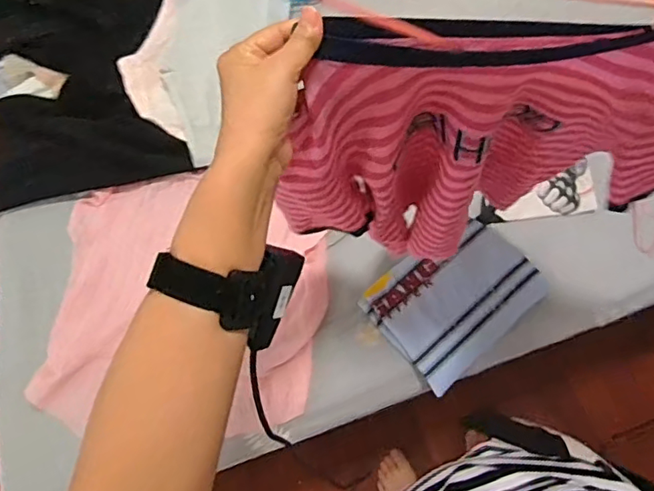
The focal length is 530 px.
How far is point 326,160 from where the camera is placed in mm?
448

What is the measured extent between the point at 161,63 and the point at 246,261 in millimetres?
787

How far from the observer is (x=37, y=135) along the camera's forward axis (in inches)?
38.97

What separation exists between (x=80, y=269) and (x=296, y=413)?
415mm

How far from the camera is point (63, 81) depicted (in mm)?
1015

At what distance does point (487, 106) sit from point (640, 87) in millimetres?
117

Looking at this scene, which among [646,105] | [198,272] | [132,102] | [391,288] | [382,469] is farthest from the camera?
[382,469]

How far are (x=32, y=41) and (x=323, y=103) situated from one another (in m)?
0.930

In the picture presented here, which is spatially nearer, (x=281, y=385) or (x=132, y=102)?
(x=281, y=385)

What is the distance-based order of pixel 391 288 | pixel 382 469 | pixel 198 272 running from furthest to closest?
pixel 382 469 → pixel 391 288 → pixel 198 272

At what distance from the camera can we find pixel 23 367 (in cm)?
87.9

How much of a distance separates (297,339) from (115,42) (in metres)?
0.673

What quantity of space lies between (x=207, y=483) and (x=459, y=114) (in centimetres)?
31.9

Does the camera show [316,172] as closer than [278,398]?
Yes

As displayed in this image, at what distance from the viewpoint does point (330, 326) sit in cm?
88.3

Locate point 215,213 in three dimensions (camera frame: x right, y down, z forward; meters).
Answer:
(-0.065, -0.021, 0.327)

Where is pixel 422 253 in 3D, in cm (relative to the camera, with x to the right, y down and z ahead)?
(13.4, 0.8, 73.1)

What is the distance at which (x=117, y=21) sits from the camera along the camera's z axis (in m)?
1.060

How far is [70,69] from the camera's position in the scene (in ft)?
3.363

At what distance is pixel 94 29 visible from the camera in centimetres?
105.6

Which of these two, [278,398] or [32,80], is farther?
[32,80]

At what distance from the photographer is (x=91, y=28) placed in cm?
105.6

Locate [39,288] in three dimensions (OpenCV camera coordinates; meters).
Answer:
(-0.445, 0.060, 0.904)
